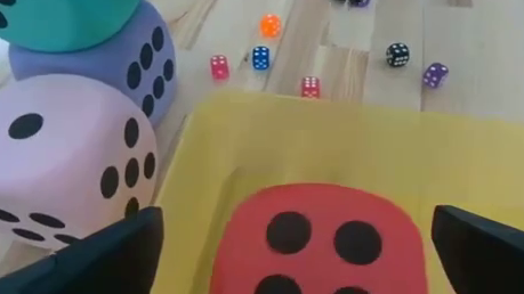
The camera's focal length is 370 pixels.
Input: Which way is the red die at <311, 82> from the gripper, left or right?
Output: right
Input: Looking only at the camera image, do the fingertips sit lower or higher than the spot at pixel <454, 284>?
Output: higher
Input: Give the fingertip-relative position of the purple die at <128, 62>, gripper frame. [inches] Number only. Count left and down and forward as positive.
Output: (+3.9, -1.3, +5.5)
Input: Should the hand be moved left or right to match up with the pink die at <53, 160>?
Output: left
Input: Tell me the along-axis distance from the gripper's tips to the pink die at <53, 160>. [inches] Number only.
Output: 2.6
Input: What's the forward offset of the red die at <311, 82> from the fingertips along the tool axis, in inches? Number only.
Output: 7.6
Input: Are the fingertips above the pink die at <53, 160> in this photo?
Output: no
